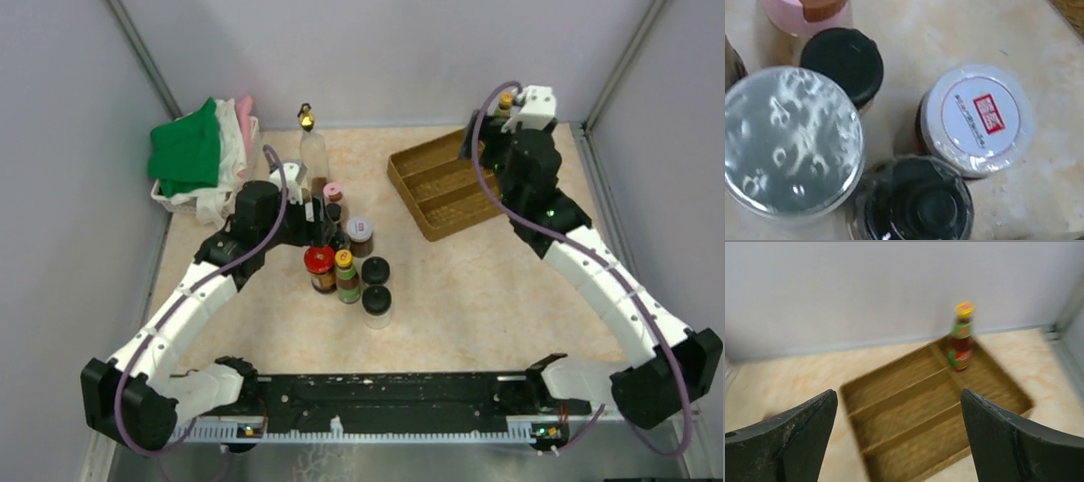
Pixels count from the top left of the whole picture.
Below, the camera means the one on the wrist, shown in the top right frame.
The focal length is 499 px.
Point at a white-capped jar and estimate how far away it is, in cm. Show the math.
Location: (976, 118)
Endpoints: (931, 86), (1022, 151)
Size in the image = √((1022 − 931)² + (151 − 86)²) = 112 px
Real size ≈ 6.0 cm
Distance from the camera = focal length × real size / size in the image = 499 × 6.0 / 112 = 26.7 cm
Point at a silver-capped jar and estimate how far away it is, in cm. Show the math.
Location: (787, 144)
Endpoints: (787, 66), (787, 218)
Size in the image = 218 − 66 = 152 px
Real size ≈ 5.8 cm
Distance from the camera = focal length × real size / size in the image = 499 × 5.8 / 152 = 19.0 cm
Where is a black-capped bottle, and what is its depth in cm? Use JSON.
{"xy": [909, 214], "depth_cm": 20.6}
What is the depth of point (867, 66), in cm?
24.4
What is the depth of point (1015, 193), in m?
0.369
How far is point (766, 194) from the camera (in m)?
0.182
